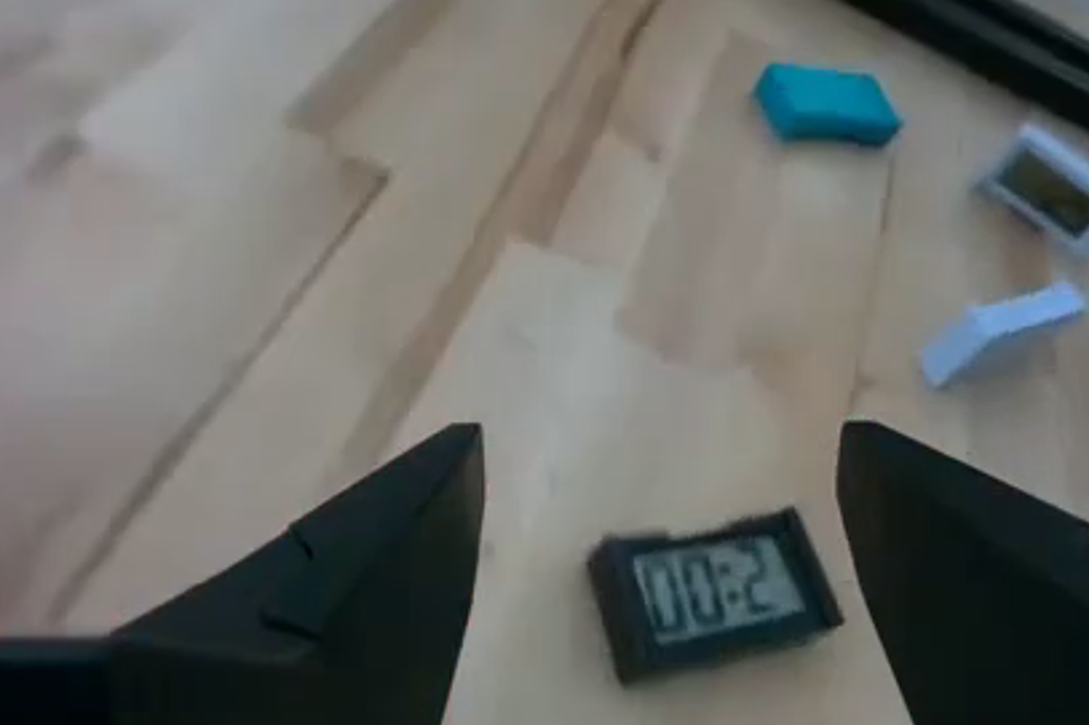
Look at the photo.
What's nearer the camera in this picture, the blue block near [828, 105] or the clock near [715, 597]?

the clock

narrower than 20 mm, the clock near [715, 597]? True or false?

false

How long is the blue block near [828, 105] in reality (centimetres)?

6.5 cm

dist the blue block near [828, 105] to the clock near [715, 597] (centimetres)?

24.0 cm

